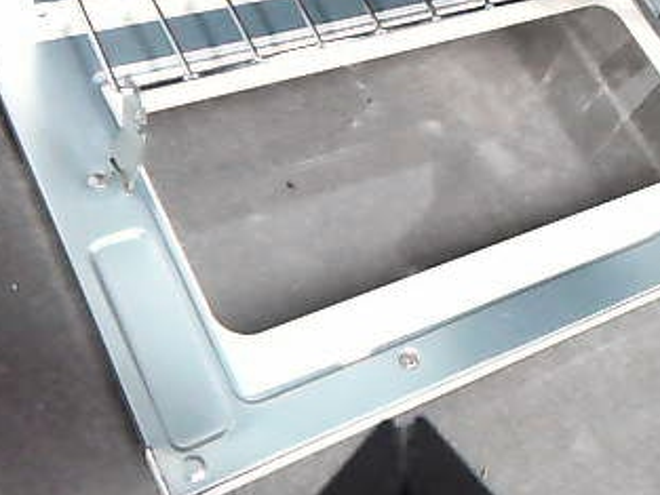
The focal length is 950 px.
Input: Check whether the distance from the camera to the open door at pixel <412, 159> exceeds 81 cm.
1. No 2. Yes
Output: 1.
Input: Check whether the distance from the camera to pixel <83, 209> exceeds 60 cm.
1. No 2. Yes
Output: 1.
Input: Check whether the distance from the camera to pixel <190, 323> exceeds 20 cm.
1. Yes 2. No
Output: 1.
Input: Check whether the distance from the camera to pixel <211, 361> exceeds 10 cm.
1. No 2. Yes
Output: 2.
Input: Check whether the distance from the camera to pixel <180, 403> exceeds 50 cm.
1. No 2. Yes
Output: 1.
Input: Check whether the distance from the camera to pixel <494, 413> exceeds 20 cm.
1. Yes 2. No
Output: 1.
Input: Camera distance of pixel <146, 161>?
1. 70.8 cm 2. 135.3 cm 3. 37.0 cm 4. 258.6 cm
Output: 3.
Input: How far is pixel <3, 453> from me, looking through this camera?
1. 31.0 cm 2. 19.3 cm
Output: 1.
